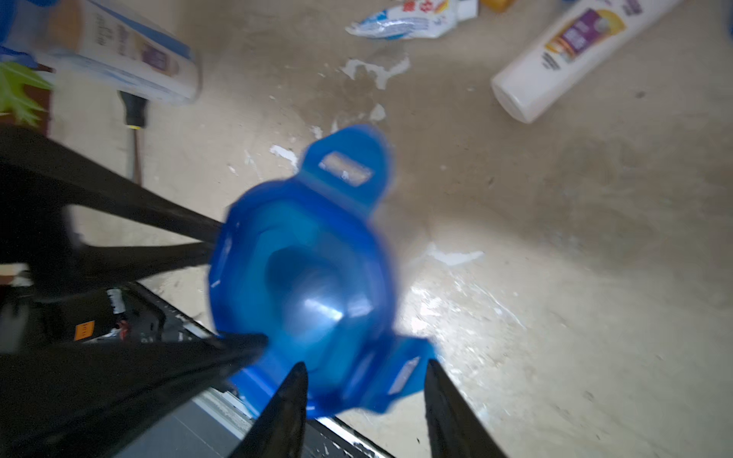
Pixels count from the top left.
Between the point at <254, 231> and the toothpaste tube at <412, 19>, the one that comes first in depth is the point at <254, 231>.
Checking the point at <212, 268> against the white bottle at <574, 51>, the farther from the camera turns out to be the white bottle at <574, 51>.
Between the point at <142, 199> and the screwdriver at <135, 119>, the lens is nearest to the point at <142, 199>.
